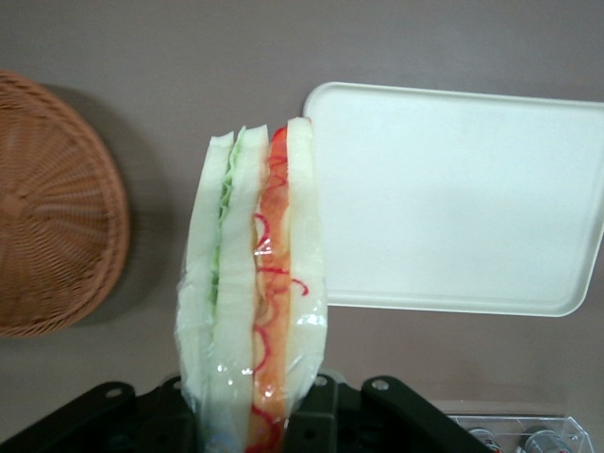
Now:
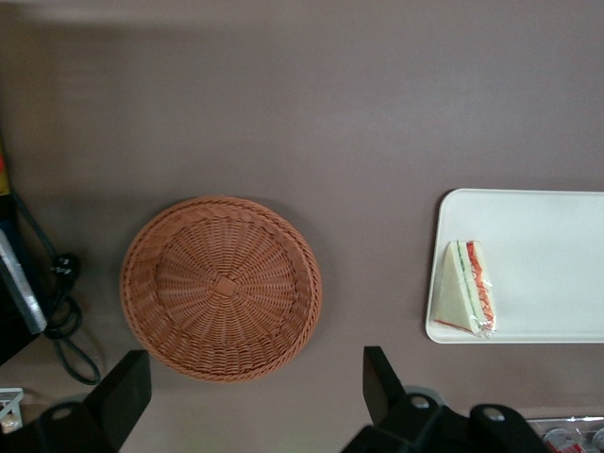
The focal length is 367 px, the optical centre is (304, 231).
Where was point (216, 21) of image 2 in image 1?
out of view
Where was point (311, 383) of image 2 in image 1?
[150, 350]
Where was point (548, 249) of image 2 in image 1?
[467, 180]
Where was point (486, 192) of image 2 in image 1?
[375, 90]
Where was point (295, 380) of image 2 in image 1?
[128, 344]
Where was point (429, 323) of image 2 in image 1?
hidden
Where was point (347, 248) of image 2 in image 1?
[184, 164]
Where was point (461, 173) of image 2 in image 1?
[338, 60]
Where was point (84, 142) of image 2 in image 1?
out of view
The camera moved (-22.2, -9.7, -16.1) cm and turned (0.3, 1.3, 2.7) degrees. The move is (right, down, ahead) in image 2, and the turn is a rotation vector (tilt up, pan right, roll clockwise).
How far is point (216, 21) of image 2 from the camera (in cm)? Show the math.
Same point in image 1: out of view, so can't triangulate
Depth ≈ 49.8 cm
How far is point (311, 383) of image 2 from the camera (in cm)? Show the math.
Same point in image 1: (150, 350)
Lens distortion: small
With the camera's turn undone = (150, 350) rotated by (-0.3, -1.3, -2.7) degrees = (146, 361)
Disparity in x = 146 - 311 = -165 px
Pixels from centre = 146 - 304 = -158 px
Depth = (focal length × move right - pixels from centre × move ahead) / disparity = (367 × (-22.2) - (-158) × (-16.1)) / (-165) = (-8147.4 - 2543.8) / (-165) = -10691.2 / (-165) = 64.8 cm
